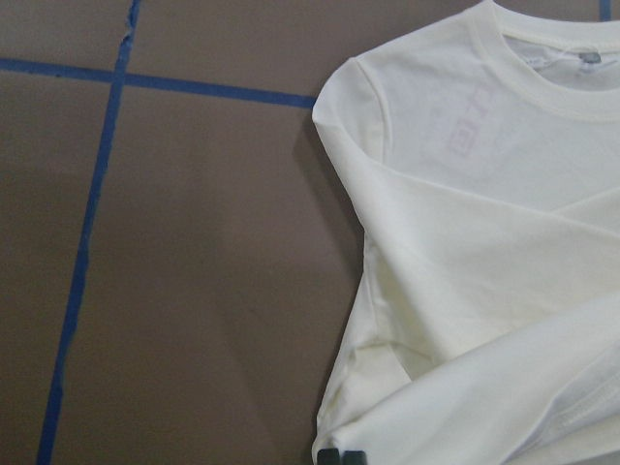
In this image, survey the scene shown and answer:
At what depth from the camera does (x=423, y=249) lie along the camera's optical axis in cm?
33.9

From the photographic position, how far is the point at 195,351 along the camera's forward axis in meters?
0.327

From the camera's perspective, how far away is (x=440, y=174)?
353mm

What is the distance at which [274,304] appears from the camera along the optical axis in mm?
335

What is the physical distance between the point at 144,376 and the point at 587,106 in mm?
403

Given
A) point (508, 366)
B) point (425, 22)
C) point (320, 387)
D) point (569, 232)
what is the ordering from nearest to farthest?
point (508, 366)
point (320, 387)
point (569, 232)
point (425, 22)

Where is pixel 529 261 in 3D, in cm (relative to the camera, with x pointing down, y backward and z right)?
(2.0, -34.2, 16.6)

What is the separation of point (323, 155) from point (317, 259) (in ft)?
0.270

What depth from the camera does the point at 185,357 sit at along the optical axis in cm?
32.6

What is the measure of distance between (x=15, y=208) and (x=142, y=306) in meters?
0.124

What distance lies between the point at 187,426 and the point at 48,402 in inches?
3.93

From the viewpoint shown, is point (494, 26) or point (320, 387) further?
point (494, 26)

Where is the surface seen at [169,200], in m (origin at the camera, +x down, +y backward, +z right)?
(-0.027, -0.345, -0.108)

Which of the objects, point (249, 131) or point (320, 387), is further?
point (249, 131)

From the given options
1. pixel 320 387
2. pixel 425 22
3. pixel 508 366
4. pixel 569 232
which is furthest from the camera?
pixel 425 22

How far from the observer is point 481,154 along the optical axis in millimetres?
356

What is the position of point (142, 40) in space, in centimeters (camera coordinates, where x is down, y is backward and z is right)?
(-15.9, -36.6, -13.6)

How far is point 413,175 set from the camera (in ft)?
1.158

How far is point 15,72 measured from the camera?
35.8cm

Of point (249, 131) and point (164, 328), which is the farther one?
point (249, 131)

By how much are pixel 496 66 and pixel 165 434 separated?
0.383m

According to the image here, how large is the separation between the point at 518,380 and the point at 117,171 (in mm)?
312

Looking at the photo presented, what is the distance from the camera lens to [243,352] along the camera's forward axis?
328 millimetres
